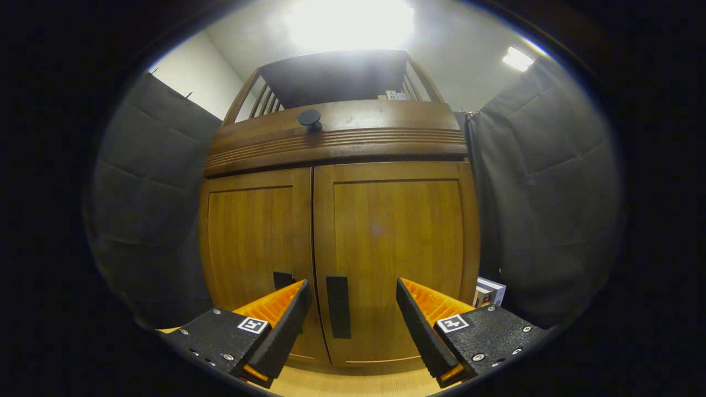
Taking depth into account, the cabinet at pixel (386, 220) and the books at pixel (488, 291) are 0.413 meters apart.
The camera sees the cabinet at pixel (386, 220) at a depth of 0.261 meters.
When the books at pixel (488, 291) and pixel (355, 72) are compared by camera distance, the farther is pixel (355, 72).
